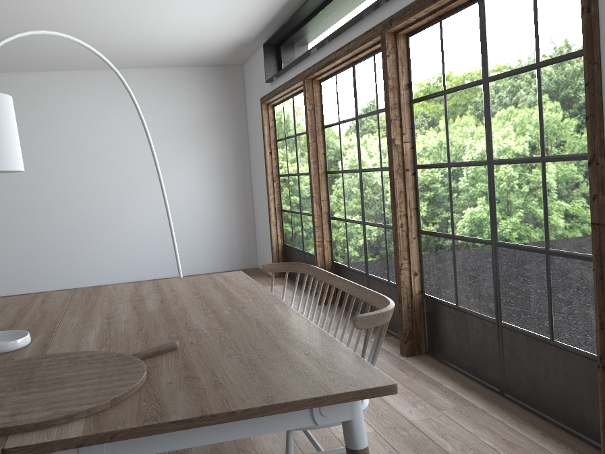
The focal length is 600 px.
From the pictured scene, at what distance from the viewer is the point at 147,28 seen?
5804mm

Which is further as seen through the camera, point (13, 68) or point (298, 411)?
point (13, 68)

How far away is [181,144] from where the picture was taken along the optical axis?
7.97 m

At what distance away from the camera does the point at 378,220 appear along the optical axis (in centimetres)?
468

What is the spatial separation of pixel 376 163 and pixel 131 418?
11.4ft

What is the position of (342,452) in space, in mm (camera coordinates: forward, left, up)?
(2118, -138, -782)

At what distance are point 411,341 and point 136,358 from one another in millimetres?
2661

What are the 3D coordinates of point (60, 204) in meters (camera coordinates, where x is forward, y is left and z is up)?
(7.57, 3.16, 0.30)

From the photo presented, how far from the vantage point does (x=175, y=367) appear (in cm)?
176

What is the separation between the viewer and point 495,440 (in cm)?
286

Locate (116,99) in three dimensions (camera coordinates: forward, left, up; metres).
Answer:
(7.68, 2.47, 1.69)

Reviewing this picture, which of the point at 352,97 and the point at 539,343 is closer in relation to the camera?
the point at 539,343

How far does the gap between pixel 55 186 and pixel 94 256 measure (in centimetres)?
104

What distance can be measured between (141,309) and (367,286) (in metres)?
2.73

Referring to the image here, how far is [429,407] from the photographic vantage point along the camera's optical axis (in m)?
3.27

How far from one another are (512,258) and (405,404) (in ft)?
3.18

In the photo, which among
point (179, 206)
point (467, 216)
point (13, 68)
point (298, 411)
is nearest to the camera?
point (298, 411)

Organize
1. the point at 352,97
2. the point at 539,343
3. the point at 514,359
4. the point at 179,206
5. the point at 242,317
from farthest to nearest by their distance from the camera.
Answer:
1. the point at 179,206
2. the point at 352,97
3. the point at 514,359
4. the point at 539,343
5. the point at 242,317

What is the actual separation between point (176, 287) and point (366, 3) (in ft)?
8.74

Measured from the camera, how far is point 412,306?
162 inches

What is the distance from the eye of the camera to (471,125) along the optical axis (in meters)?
3.37

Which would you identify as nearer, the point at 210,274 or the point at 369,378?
the point at 369,378

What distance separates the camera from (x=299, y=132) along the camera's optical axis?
6423 mm
